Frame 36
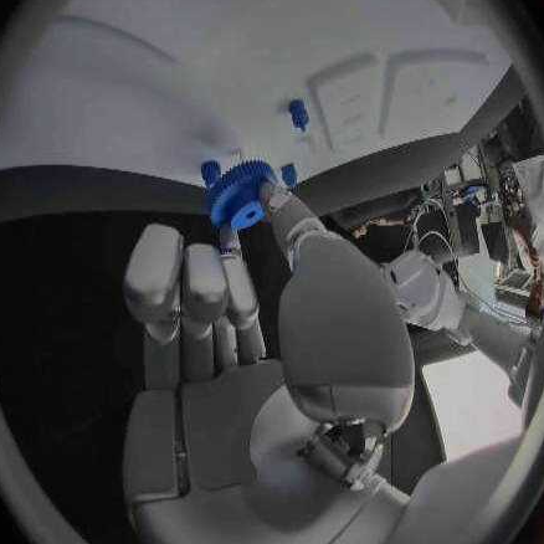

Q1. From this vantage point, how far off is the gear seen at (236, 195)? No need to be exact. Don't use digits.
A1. twelve centimetres

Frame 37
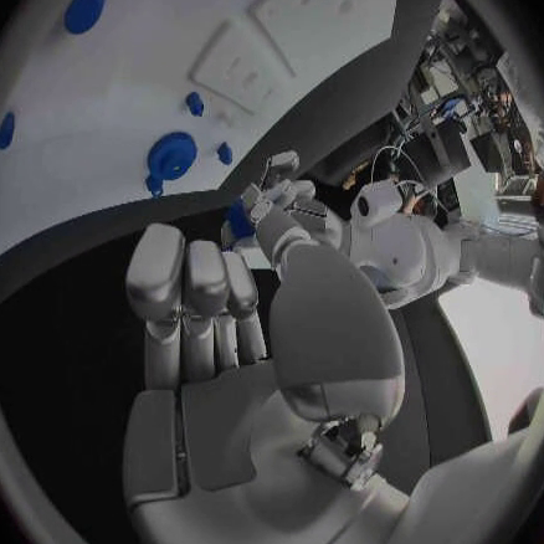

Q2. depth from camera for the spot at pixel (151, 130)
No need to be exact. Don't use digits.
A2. eleven centimetres

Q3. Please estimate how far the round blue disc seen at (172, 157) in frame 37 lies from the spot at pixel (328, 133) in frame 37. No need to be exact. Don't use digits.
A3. forty-one centimetres

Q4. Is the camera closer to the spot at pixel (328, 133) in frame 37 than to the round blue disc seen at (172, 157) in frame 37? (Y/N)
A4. N

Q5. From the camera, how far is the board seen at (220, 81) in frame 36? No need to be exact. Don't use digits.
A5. eight centimetres

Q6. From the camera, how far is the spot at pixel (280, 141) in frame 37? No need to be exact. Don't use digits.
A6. thirty centimetres

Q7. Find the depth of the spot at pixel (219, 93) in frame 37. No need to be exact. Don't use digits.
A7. twelve centimetres

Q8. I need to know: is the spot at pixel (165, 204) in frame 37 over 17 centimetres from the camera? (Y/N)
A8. Y

